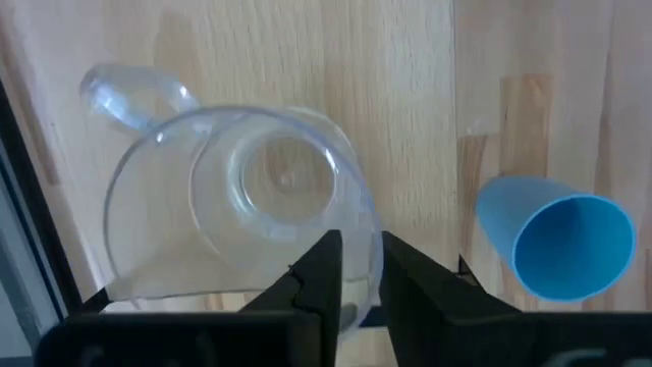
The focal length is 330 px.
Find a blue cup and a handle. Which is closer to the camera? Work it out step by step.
Blue cup: pixel (560, 232), depth ~ 25.9 cm
Handle: pixel (112, 81), depth ~ 15.2 cm
Compare the depths: 15.2 < 25.9
Closer: handle
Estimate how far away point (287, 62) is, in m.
0.147
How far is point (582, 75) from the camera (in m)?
0.279
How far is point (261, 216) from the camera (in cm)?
16.8
